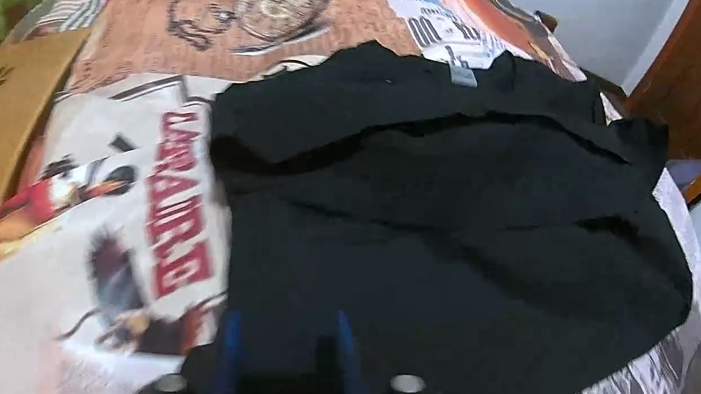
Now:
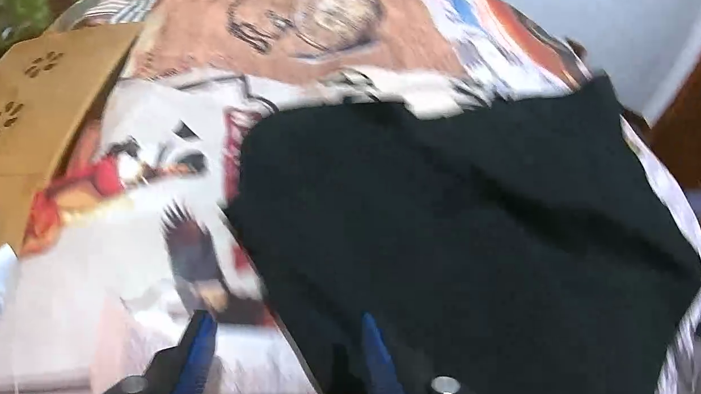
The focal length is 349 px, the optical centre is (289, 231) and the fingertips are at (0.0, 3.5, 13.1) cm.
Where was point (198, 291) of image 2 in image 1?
[121, 314]
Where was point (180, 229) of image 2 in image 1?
[103, 253]
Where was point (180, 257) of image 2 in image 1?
[103, 281]
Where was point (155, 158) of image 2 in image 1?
[86, 177]
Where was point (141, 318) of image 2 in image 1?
[74, 345]
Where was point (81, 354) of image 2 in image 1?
[26, 383]
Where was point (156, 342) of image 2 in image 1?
[89, 369]
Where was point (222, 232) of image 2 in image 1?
[145, 251]
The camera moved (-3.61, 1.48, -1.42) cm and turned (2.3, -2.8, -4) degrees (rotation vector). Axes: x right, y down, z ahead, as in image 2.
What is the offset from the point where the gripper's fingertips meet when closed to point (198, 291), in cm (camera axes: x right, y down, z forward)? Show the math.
Match in image 1: (121, 314)
Lens distortion: too large to triangulate
Depth by eye ≈ 19.4 cm
Right of the camera ≈ -5.2 cm
Down from the camera ≈ 3.4 cm
From the fingertips = (right, down, depth) - fingertips = (-5.2, 3.4, 19.4) - (0.0, 3.5, 13.1) = (-5.2, -0.1, 6.3) cm
Is that point where the fingertips would close? no
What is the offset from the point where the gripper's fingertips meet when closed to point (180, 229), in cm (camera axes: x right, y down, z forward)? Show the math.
Match in image 1: (103, 253)
Lens distortion: too large to triangulate
Depth by eye ≈ 21.5 cm
Right of the camera ≈ -6.9 cm
Down from the camera ≈ -0.1 cm
From the fingertips = (right, down, depth) - fingertips = (-6.9, -0.1, 21.5) - (0.0, 3.5, 13.1) = (-6.9, -3.6, 8.4) cm
Is that point where the fingertips would close? no
